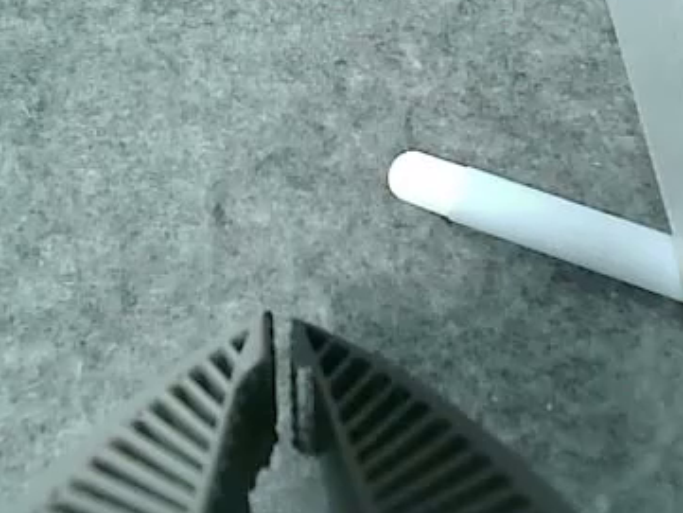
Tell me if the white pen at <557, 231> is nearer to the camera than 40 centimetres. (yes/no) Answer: Yes.
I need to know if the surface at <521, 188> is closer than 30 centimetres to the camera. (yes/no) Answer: Yes.
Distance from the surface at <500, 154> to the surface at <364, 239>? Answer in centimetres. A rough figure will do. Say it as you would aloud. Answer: Four centimetres.
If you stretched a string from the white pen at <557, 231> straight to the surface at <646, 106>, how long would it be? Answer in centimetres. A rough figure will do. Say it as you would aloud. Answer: Four centimetres.
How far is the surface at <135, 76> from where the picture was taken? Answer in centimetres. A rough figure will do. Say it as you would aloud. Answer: Twenty centimetres.
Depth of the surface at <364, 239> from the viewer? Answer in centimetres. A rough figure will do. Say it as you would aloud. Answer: Eighteen centimetres.
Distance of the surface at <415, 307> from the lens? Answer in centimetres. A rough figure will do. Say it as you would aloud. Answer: Eighteen centimetres.
